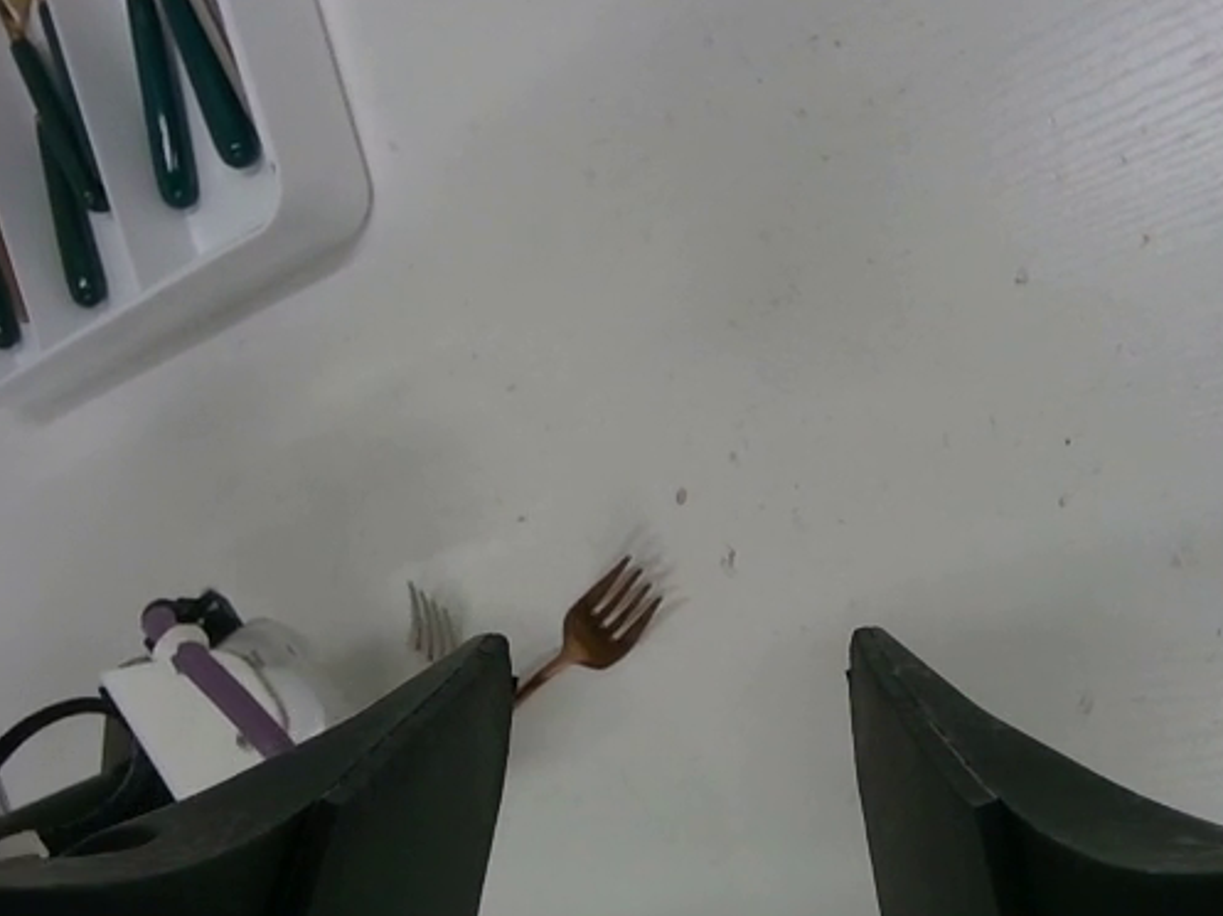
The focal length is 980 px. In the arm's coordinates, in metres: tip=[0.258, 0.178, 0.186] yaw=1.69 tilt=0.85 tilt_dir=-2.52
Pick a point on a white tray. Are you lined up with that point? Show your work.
White tray: pixel (291, 70)
Where the gripper would land if lowered vertically: (961, 514)
Gap right in the image ≈ -0.234 m
Gap up in the image ≈ 0.154 m
Image right, in the arm's axes = (cos(yaw), sin(yaw)) = (cos(1.69), sin(1.69)) = (-0.119, 0.993)
Image up, in the arm's axes = (-sin(yaw), cos(yaw)) = (-0.993, -0.119)
Move = gap right × image right + gap up × image up = -0.234 × (-0.119, 0.993) + 0.154 × (-0.993, -0.119) = (-0.125, -0.251) m
New position = tip + move = (0.258, 0.178) + (-0.125, -0.251) = (0.133, -0.073) m
Length of the move = √((-0.125)² + (-0.251)²) = 0.280 m
Lined up (within 0.02 m)? 0.280 ≥ 0.02, so no
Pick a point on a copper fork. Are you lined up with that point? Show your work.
Copper fork: pixel (606, 619)
Where the gripper would land if lowered vertically: (961, 514)
Gap right in the image ≈ -0.128 m
Gap up in the image ≈ -0.045 m
Image right, in the arm's axes = (cos(yaw), sin(yaw)) = (cos(1.69), sin(1.69)) = (-0.119, 0.993)
Image up, in the arm's axes = (-sin(yaw), cos(yaw)) = (-0.993, -0.119)
Move = gap right × image right + gap up × image up = -0.128 × (-0.119, 0.993) + (-0.045) × (-0.993, -0.119) = (0.060, -0.122) m
New position = tip + move = (0.258, 0.178) + (0.060, -0.122) = (0.318, 0.056) m
Length of the move = √(0.060² + (-0.122)²) = 0.136 m
Lined up (within 0.02 m)? 0.136 ≥ 0.02, so no
